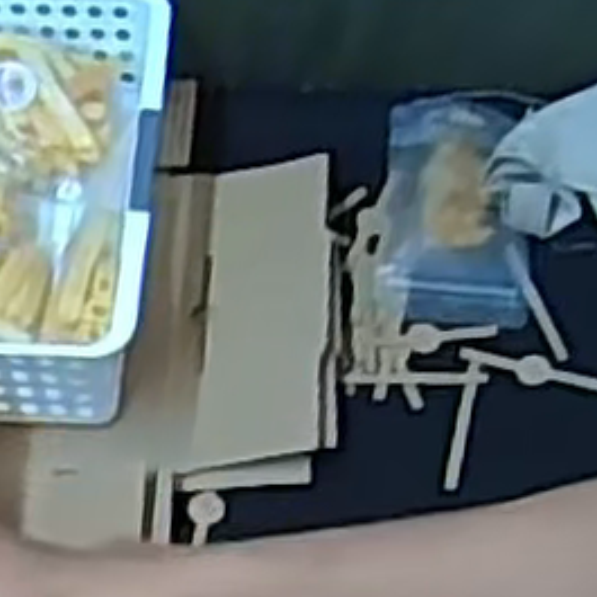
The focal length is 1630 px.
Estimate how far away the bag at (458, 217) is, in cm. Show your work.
Opposite edges: (453, 96), (453, 329)
Real size ≈ 14.0 cm
Size in pixels = 329 − 96 = 233 px
Depth = focal length × real size ÷ size in pixels = 1630 × 14.0 ÷ 233 = 97.9 cm
